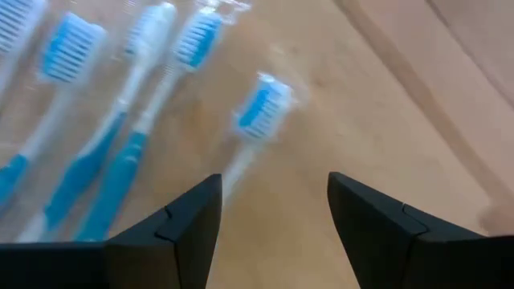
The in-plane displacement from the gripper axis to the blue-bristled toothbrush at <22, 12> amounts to 11.2cm left and 6.9cm up.
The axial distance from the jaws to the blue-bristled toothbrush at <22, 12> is 2.9cm.
